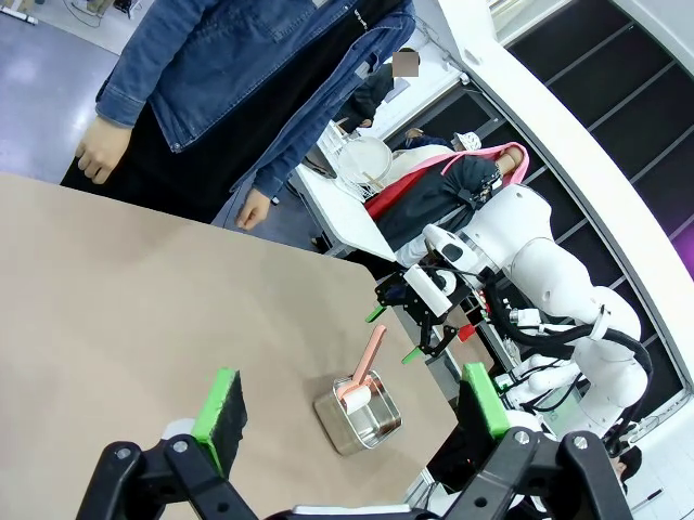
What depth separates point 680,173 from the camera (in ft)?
9.808

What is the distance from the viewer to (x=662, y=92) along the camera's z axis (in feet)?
10.019

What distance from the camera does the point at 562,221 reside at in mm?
3889

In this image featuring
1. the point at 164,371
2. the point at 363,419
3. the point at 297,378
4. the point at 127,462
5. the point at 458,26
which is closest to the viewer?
the point at 127,462

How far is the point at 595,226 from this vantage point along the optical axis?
11.726ft

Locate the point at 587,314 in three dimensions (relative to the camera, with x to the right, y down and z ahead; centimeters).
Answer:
(36.6, 7.4, 51.9)

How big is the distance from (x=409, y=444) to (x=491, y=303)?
15.21 inches

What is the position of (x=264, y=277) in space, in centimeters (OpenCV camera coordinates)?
(-15.6, 2.3, 73.6)

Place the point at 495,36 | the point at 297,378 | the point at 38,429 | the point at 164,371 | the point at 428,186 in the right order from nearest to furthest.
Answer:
the point at 38,429
the point at 164,371
the point at 297,378
the point at 428,186
the point at 495,36

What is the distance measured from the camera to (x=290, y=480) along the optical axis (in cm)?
46.5

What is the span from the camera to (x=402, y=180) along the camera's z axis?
2114 millimetres

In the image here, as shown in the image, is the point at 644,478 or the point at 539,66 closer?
the point at 644,478

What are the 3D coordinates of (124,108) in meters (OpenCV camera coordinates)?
(-0.316, -0.224, 0.468)

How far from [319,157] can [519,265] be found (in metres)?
1.230

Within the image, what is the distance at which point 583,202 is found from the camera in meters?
3.616

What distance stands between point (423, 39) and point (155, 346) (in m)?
5.513

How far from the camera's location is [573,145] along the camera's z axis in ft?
12.005

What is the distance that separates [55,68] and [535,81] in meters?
4.633

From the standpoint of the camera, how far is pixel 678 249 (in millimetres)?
2998

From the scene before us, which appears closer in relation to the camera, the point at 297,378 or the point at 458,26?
the point at 297,378

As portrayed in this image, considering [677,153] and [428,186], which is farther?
[677,153]

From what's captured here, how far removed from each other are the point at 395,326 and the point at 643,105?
4201 millimetres

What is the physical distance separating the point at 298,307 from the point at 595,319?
544 mm
